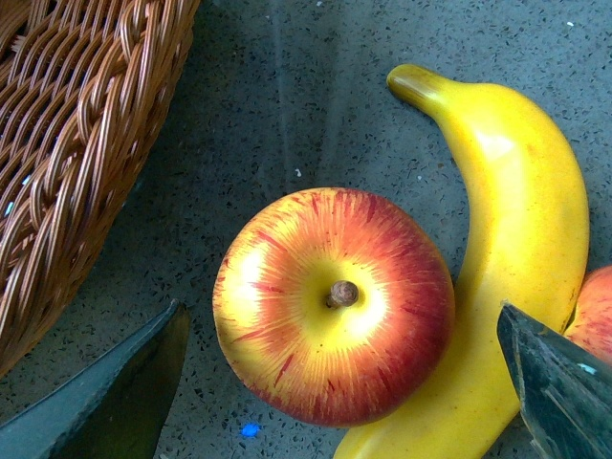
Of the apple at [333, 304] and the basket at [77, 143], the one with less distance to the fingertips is the apple.
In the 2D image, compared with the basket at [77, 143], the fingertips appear lower.
